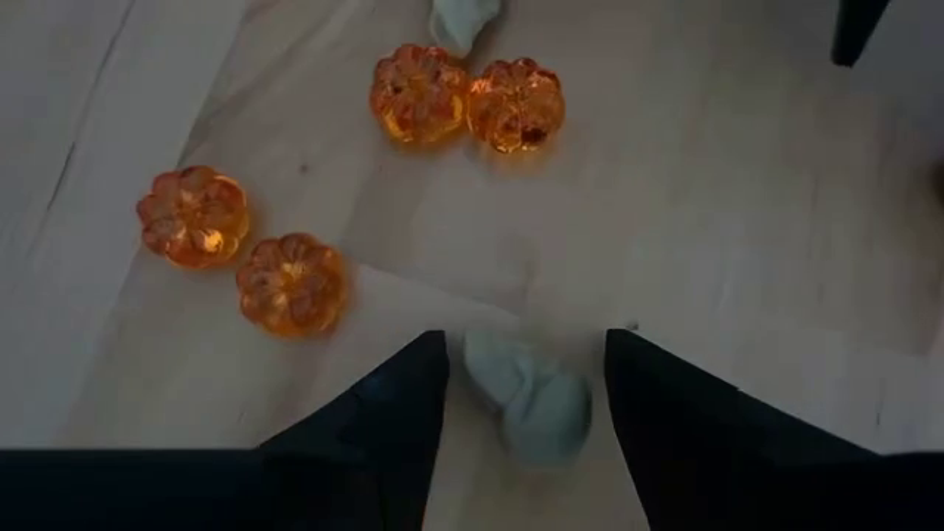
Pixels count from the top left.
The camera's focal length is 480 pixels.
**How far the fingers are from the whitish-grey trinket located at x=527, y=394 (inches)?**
0.5 inches in a straight line.

